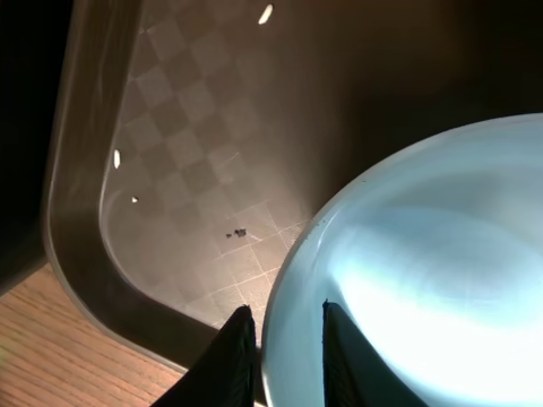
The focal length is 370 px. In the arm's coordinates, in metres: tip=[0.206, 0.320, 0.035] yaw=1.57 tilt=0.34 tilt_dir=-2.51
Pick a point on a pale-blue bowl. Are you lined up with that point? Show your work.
Pale-blue bowl: pixel (465, 260)
Going straight down, the gripper lands at: (305, 276)
Gap right in the picture ≈ 0.052 m
Gap up in the picture ≈ 0.014 m
Picture right, in the arm's axes = (cos(yaw), sin(yaw)) = (cos(1.57), sin(1.57)) = (0.001, 1.000)
Picture up, in the arm's axes = (-sin(yaw), cos(yaw)) = (-1.000, 0.001)
Move = gap right × picture right + gap up × picture up = 0.052 × (0.001, 1.000) + 0.014 × (-1.000, 0.001) = (-0.014, 0.052) m
Goal = tip + move = (0.206, 0.320) + (-0.014, 0.052) = (0.192, 0.372) m
Distance to move = √((-0.014)² + 0.052²) = 0.054 m
Lined up (within 0.02 m)? 0.054 ≥ 0.02, so no
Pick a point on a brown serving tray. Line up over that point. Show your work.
Brown serving tray: pixel (182, 135)
Going straight down, the gripper lands at: (305, 276)
Gap right in the picture ≈ -0.046 m
Gap up in the picture ≈ 0.052 m
Picture right, in the arm's axes = (cos(yaw), sin(yaw)) = (cos(1.57), sin(1.57)) = (0.001, 1.000)
Picture up, in the arm's axes = (-sin(yaw), cos(yaw)) = (-1.000, 0.001)
Move = gap right × picture right + gap up × picture up = -0.046 × (0.001, 1.000) + 0.052 × (-1.000, 0.001) = (-0.052, -0.046) m
Goal = tip + move = (0.206, 0.320) + (-0.052, -0.046) = (0.154, 0.274) m
Distance to move = √((-0.052)² + (-0.046)²) = 0.069 m
Lined up already (within 0.02 m)? 0.069 ≥ 0.02, so no
